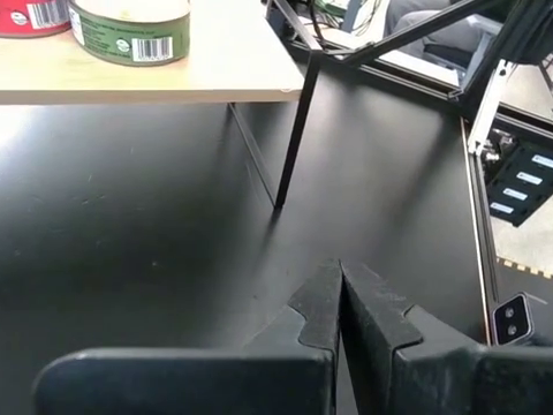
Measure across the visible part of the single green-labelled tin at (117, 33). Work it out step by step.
Real size ≈ 7.9 cm
Edges: (73, 33), (189, 33)
Size in the image = 189 - 73 = 116 px
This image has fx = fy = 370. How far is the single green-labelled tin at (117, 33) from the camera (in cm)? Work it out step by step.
Distance = focal length × real size / size in the image = 370 × 7.9 / 116 = 25.2 cm
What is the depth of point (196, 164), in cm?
42.4
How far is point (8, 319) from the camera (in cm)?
27.4
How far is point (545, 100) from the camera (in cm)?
298.2
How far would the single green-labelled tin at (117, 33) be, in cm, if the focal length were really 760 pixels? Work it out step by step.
Distance = focal length × real size / size in the image = 760 × 7.9 / 116 = 51.8 cm
